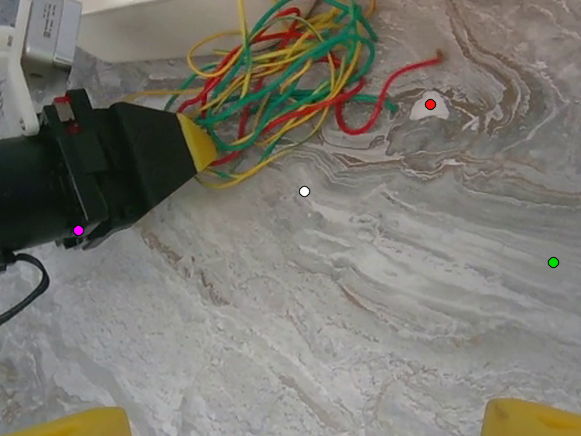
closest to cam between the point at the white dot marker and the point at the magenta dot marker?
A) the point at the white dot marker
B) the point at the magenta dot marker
B)
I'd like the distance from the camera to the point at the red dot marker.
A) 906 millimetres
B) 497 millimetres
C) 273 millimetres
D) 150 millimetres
C)
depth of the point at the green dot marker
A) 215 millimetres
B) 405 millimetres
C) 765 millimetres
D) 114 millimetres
A)
